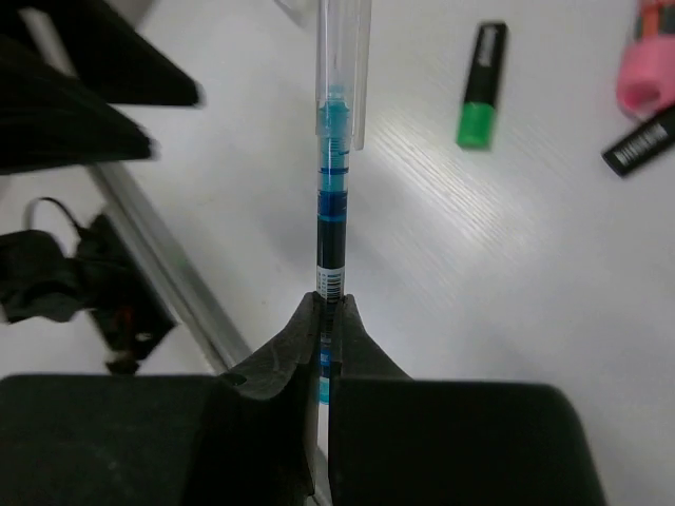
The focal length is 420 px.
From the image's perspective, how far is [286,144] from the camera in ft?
1.424

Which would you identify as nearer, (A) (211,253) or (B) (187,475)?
(B) (187,475)

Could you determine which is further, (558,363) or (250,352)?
(250,352)

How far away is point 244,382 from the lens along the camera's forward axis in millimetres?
73

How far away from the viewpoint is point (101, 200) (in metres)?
0.548

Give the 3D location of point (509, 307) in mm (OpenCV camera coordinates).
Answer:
(131, 46, 332)

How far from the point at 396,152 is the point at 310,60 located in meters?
0.143

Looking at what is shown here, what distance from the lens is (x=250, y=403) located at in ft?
0.139

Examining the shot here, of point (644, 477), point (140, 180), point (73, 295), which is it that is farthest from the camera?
point (140, 180)

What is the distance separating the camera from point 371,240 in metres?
0.386

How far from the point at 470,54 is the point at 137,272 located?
1.451 ft

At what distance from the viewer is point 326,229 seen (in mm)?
129

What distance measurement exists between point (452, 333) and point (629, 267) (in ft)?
0.458

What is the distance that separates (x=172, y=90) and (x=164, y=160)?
31.0 cm

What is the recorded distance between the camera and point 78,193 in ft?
1.875

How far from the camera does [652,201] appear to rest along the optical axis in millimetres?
295

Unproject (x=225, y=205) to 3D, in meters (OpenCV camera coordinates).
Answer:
(-0.137, -0.051, 0.465)

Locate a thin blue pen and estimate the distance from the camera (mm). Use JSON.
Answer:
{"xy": [332, 190], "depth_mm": 124}
